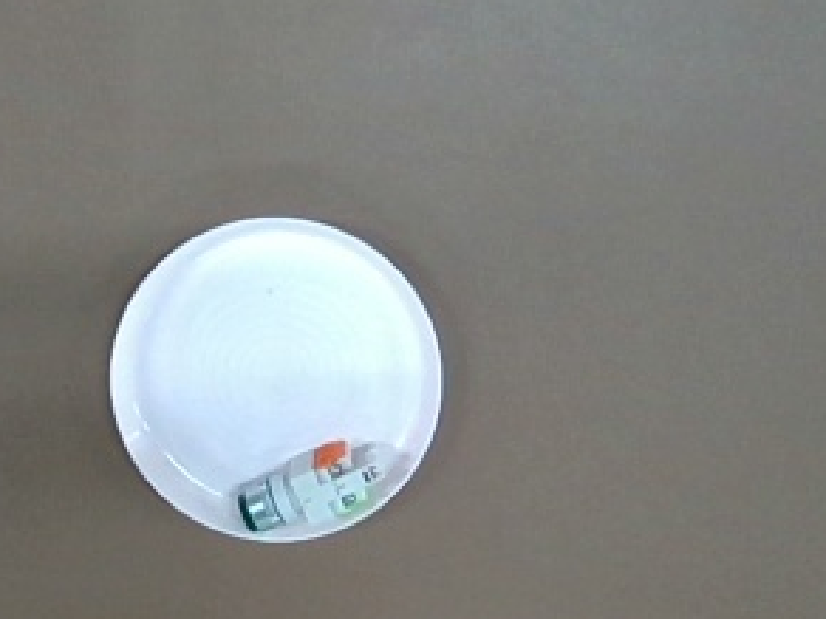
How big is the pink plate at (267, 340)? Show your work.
Real size ~ 18.5 cm
Edges: (111, 380), (442, 380)
Apparent size = 442 - 111 = 331 px
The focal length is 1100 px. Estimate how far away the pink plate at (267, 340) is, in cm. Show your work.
Distance = focal length * real size / apparent size = 1100 * 18.5 / 331 = 61.5 cm
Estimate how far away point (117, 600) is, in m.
0.646
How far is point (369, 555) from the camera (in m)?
0.639
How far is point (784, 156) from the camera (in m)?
0.601
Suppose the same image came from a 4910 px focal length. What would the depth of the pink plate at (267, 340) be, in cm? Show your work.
Distance = focal length * real size / apparent size = 4910 * 18.5 / 331 = 274.4 cm
